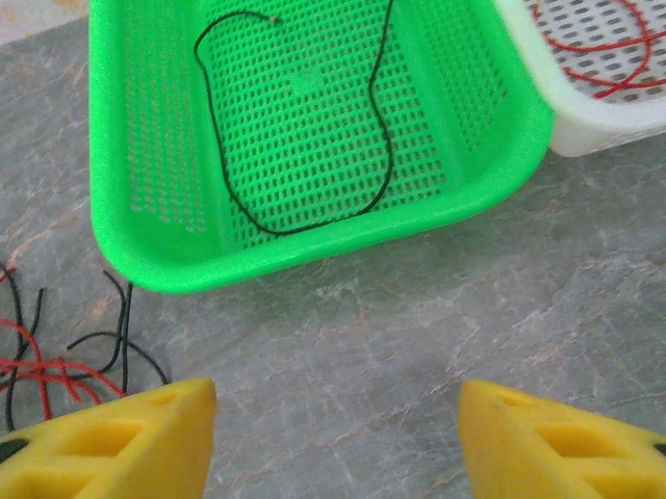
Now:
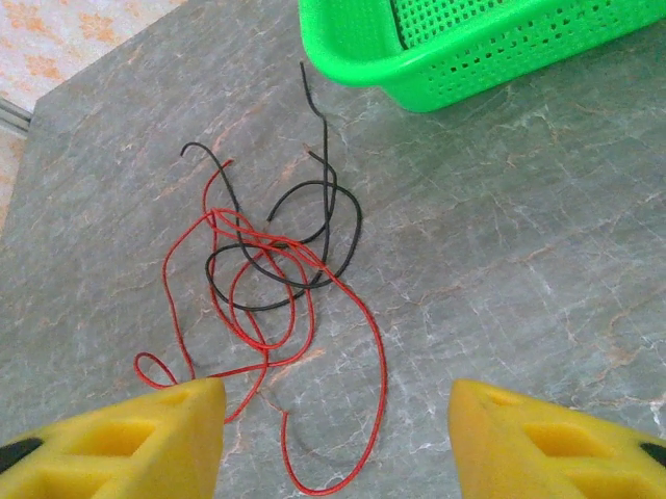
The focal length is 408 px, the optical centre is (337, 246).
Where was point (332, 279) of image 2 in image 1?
hidden
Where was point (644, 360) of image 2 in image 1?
out of view
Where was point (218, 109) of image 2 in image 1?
[16, 212]
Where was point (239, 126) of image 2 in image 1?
[43, 240]
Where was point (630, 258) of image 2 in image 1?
[416, 450]
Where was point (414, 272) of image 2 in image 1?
[228, 450]
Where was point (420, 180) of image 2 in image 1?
[238, 342]
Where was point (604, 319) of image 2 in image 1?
out of view
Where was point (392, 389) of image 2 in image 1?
out of view
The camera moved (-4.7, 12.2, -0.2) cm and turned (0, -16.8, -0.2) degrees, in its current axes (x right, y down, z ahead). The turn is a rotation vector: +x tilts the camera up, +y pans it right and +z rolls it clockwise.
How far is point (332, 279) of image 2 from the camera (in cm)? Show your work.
Match in image 1: hidden, so can't triangulate
Estimated depth ≈ 31.0 cm
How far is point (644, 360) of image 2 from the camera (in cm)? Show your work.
Match in image 1: out of view, so can't triangulate
Estimated depth ≈ 21.4 cm
